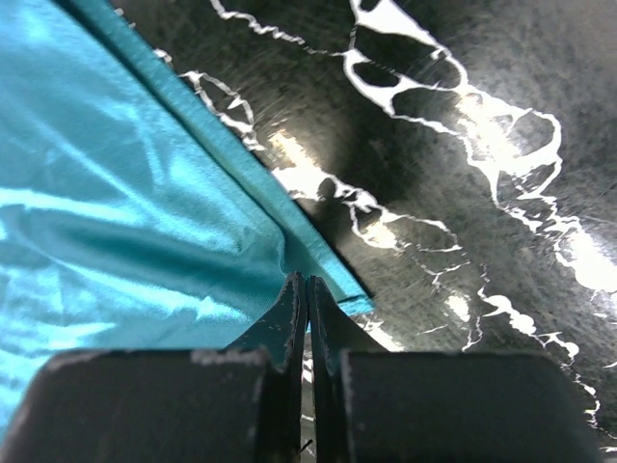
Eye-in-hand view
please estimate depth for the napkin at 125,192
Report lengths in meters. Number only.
0.155
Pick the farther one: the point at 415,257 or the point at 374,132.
point at 415,257
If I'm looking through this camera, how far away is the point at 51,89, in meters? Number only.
0.135
